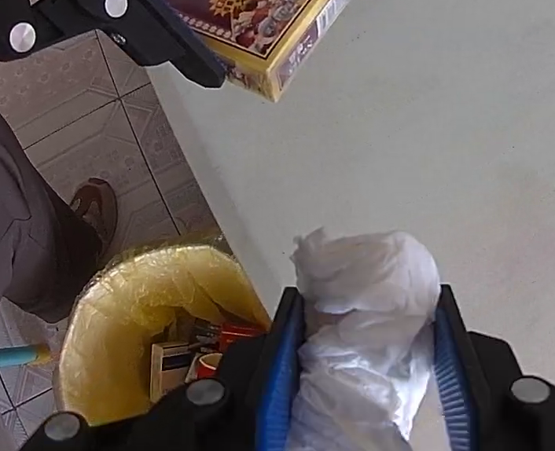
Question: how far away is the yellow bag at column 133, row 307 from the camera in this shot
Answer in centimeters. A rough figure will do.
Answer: 50

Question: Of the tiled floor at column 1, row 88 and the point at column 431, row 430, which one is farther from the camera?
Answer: tiled floor at column 1, row 88

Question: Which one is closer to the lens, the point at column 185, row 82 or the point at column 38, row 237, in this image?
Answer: point at column 185, row 82

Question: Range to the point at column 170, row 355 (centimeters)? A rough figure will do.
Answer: 61

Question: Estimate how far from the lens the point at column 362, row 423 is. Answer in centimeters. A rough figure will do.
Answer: 9

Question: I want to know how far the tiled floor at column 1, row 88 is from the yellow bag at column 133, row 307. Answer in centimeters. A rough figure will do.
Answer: 63

